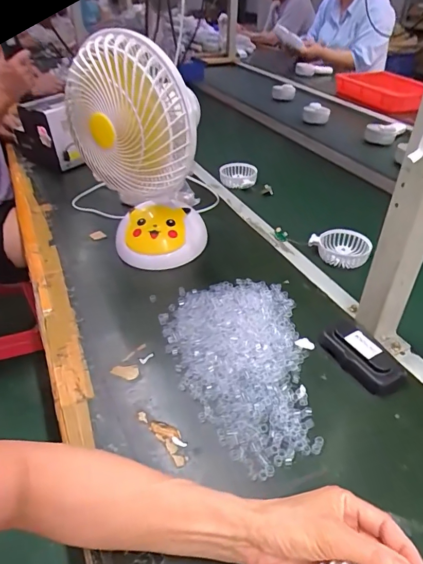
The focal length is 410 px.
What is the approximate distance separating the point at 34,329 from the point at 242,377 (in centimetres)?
97.1

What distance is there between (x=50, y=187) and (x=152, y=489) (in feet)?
2.799

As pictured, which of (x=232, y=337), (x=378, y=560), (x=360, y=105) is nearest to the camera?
(x=378, y=560)

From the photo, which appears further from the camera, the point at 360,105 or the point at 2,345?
the point at 360,105

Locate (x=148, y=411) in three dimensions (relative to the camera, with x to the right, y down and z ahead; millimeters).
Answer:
(-71, 146, 465)

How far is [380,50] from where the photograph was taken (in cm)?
196.2

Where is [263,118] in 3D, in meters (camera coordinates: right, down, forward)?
(0.183, -0.578, 1.464)

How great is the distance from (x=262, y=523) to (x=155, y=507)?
0.288 feet

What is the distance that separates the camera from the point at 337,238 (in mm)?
750

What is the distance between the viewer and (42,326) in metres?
0.585

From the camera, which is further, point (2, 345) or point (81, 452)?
point (2, 345)

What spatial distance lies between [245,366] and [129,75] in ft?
1.316

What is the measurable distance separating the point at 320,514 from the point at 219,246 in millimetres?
473

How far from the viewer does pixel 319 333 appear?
0.547m

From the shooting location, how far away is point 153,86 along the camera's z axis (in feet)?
1.586

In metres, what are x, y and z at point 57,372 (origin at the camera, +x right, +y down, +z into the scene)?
(-0.191, 0.112, 0.515)

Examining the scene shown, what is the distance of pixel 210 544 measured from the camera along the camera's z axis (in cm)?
32.6

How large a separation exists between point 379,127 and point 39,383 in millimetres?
1287

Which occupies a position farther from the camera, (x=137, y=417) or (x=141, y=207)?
(x=141, y=207)

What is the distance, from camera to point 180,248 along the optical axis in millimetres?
662

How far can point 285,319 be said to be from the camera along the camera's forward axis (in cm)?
56.7

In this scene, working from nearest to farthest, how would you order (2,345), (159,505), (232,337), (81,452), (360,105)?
(159,505) → (81,452) → (232,337) → (2,345) → (360,105)

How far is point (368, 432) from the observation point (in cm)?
44.4
